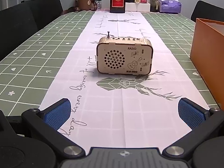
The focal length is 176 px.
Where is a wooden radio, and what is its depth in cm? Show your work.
Location: (125, 55)
Endpoints: (96, 51), (152, 57)
Apparent size = √((152 − 96)² + (57 − 51)²) = 56 px
Actual size ≈ 11.7 cm
Distance from the camera = focal length × actual size ÷ apparent size = 176 × 11.7 ÷ 56 = 36.8 cm
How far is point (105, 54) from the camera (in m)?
0.361
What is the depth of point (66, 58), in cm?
44.3
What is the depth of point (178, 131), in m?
0.237
